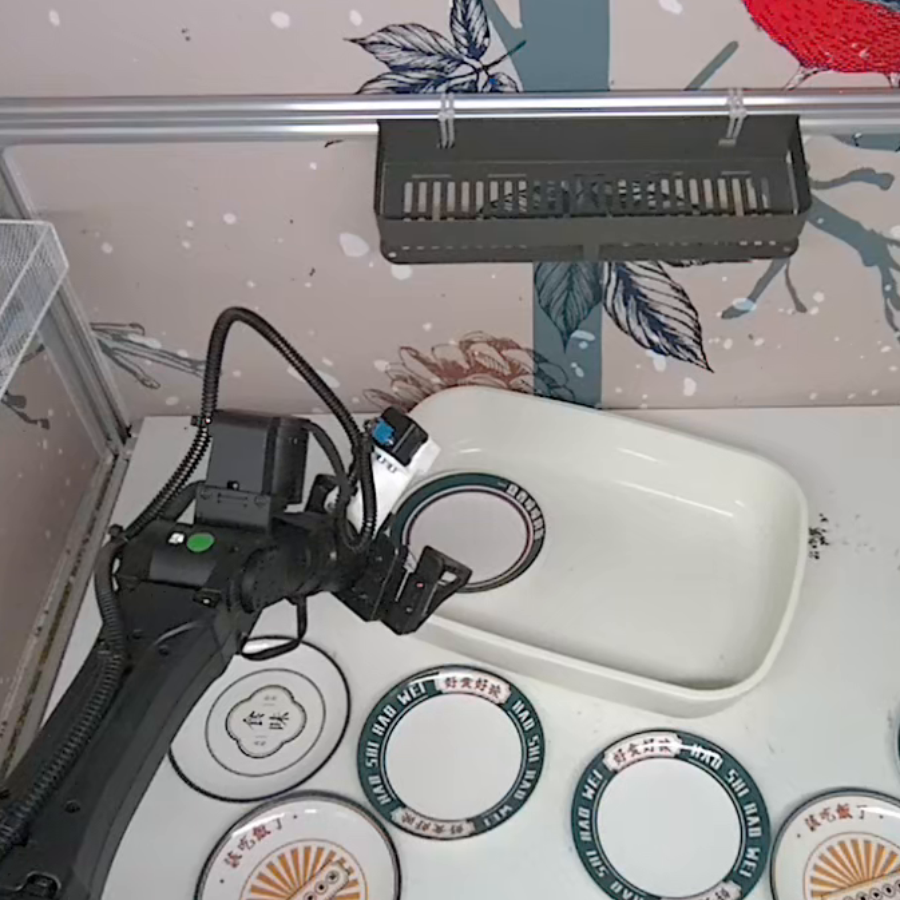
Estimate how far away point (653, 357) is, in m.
1.218
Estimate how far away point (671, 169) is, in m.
0.978
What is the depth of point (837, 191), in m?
1.039
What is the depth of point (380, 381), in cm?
123.5
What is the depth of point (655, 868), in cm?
87.1
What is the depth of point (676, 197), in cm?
107.7
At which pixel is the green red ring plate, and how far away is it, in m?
(520, 498), 1.130 m
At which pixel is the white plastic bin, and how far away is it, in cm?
(673, 577), 106.6 cm
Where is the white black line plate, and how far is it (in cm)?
(264, 726), 96.4 cm
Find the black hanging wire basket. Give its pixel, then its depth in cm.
(445, 182), 96.2 cm
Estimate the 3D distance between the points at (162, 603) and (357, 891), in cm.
42.9
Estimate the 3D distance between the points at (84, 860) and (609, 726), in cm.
58.6
